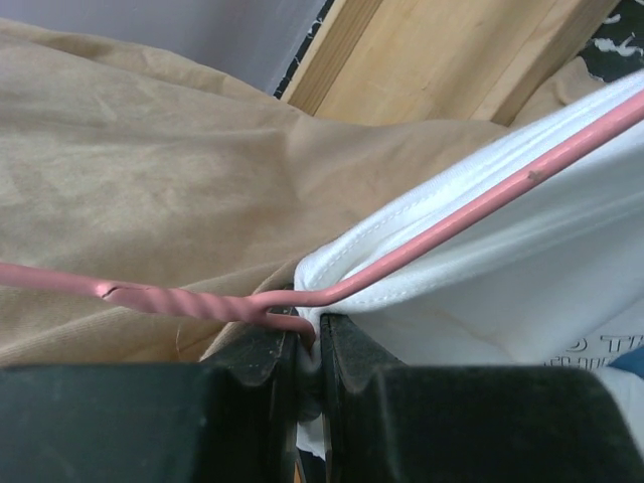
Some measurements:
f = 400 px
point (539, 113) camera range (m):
0.303
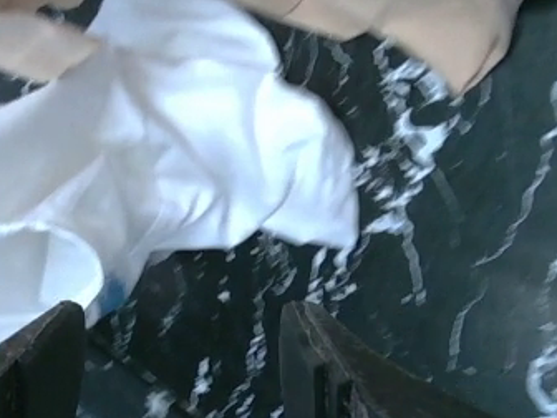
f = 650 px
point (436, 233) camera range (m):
0.357
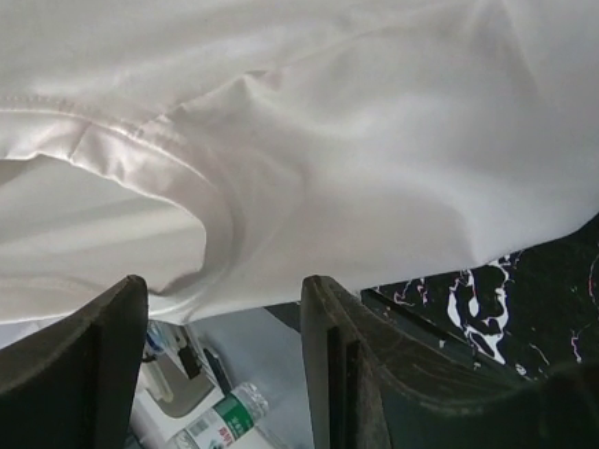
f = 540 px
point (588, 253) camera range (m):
0.240
